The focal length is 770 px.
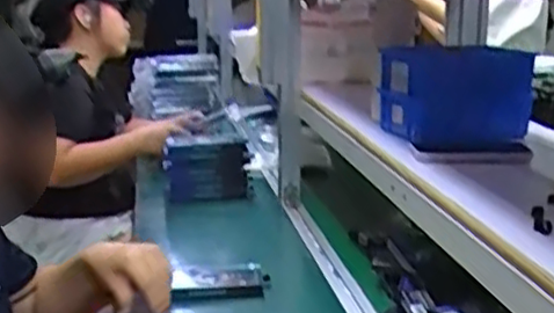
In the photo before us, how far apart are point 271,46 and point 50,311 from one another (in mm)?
647

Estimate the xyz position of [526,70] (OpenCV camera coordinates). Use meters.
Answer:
(0.347, -0.120, 1.076)

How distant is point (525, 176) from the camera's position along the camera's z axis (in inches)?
38.41

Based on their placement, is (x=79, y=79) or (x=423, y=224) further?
(x=79, y=79)

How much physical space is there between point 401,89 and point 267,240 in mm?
533

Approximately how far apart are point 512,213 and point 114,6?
1.170 m

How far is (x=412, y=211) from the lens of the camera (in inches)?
36.22

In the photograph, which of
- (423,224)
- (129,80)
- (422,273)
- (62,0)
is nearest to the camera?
(423,224)

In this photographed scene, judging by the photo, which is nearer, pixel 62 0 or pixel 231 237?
pixel 231 237

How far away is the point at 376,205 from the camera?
5.973 feet

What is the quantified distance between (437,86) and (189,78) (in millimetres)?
1144

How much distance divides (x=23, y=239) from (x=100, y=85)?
15.22 inches

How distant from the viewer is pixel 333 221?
1604 mm

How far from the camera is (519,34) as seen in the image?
2.148 m

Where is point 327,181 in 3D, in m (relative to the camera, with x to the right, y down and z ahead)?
(0.115, 0.057, 1.760)

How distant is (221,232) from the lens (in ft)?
4.982

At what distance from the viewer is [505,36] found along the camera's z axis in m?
2.126

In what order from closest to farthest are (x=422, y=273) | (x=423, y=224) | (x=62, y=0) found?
1. (x=423, y=224)
2. (x=422, y=273)
3. (x=62, y=0)

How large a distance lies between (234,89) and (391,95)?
1.273 metres

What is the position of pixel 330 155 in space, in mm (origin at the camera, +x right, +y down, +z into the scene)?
(122, -1, 1750)

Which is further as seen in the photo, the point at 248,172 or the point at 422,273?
the point at 248,172

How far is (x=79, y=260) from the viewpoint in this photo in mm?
973

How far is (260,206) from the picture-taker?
1562 mm
